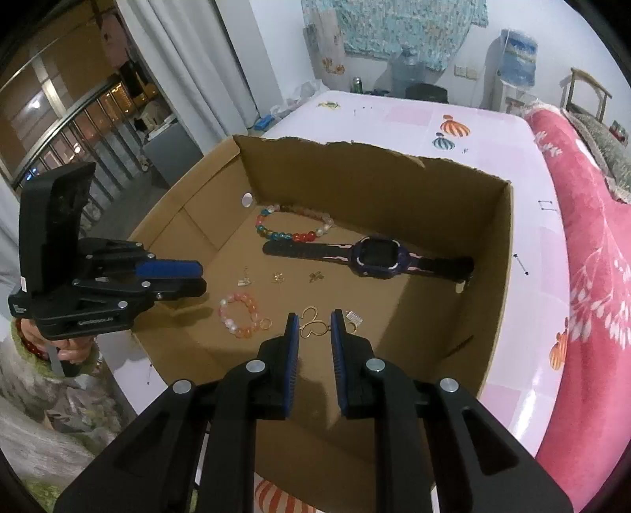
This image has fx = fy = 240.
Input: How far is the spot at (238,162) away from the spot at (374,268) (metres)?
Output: 0.208 m
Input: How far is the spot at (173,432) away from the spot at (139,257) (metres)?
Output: 0.176 m
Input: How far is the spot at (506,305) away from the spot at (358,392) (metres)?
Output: 0.200 m
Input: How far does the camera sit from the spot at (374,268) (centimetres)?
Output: 22.5 cm
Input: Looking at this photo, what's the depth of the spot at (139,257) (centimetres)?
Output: 17.1 cm
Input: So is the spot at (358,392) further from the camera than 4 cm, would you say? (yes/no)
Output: yes
